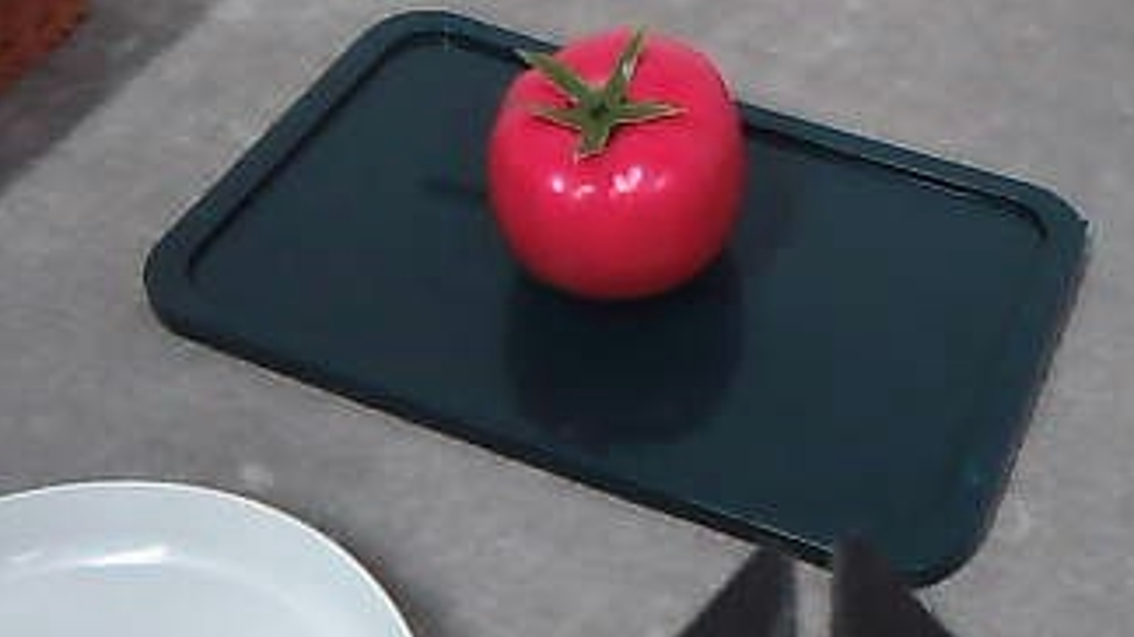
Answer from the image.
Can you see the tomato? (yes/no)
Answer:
yes
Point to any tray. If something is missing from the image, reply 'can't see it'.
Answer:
column 887, row 330
